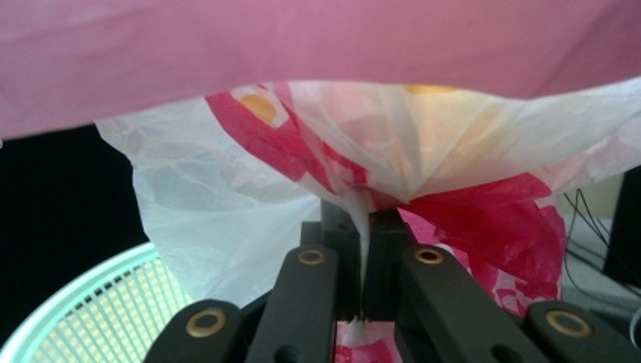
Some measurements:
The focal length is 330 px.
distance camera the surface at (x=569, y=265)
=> That's 1.597 metres.
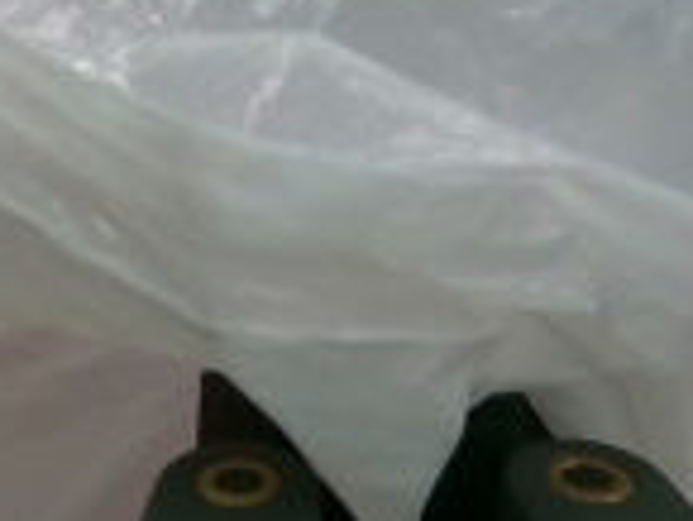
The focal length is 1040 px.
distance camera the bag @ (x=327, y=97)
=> That's 0.085 metres.
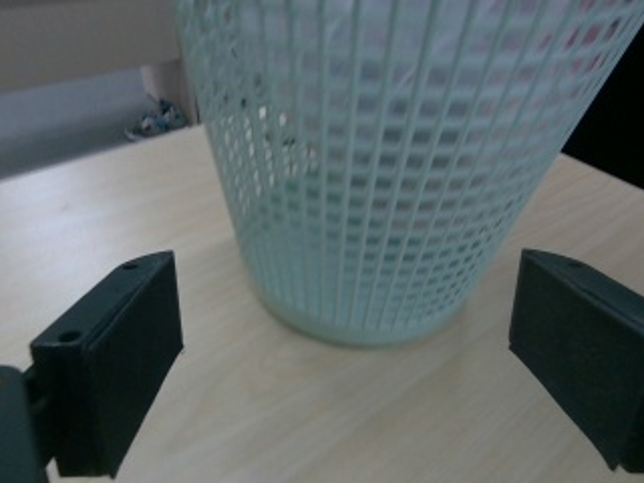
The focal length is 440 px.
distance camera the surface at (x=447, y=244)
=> That's 0.233 metres.
